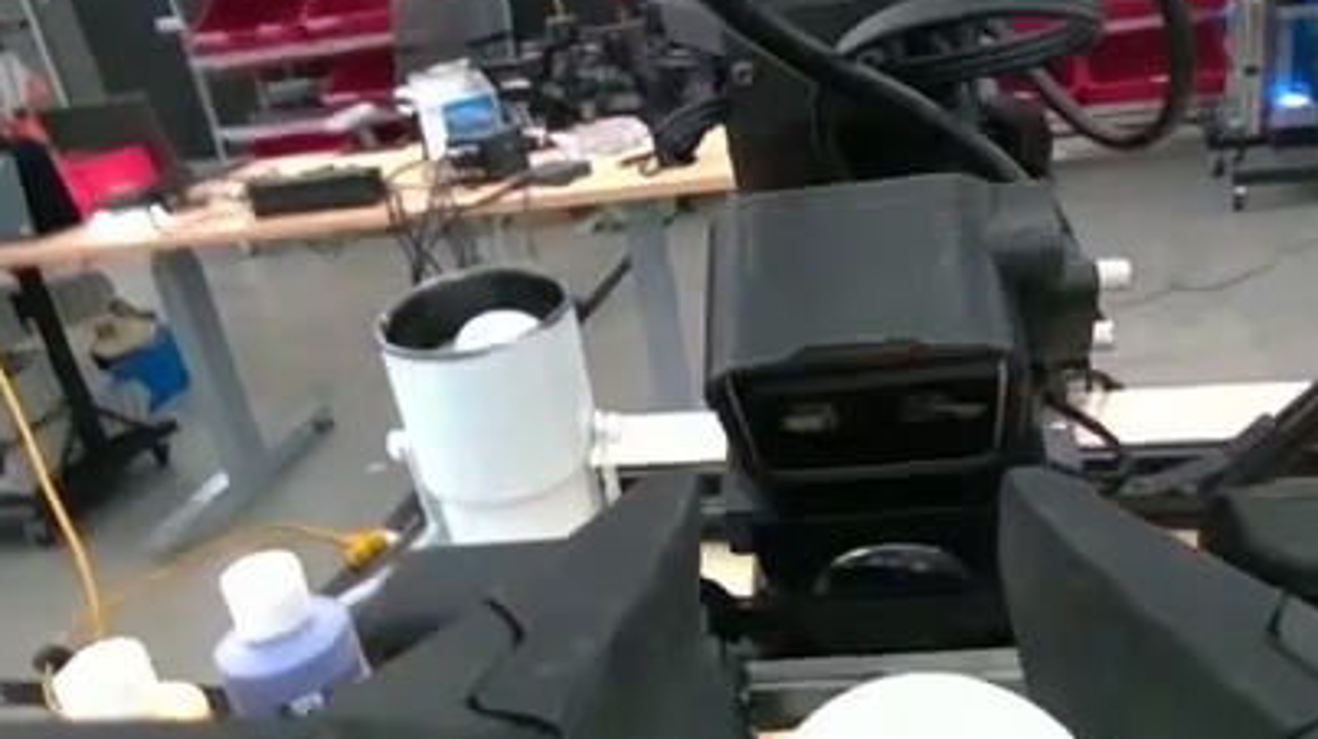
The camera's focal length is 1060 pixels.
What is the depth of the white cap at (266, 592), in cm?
39.9
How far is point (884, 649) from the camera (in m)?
0.19
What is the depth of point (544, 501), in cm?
58.3
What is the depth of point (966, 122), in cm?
22.7
